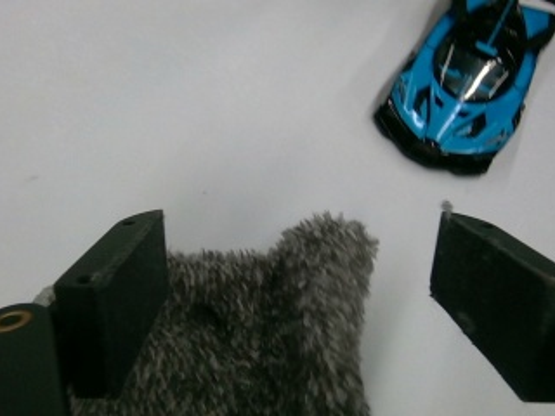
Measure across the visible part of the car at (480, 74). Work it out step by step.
Physical size ≈ 6.2 cm
Edges: (425, 42), (523, 100)
Size in pixels = √((523 - 425)² + (100 - 42)²) = 114 px
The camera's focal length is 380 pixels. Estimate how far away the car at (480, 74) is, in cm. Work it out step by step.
Distance from the camera = focal length × physical size / size in pixels = 380 × 6.2 / 114 = 20.7 cm
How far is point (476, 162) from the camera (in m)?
0.193
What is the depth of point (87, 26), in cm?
23.0
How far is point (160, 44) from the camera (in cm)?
22.9
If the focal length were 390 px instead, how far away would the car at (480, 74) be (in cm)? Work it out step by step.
Distance from the camera = focal length × physical size / size in pixels = 390 × 6.2 / 114 = 21.2 cm
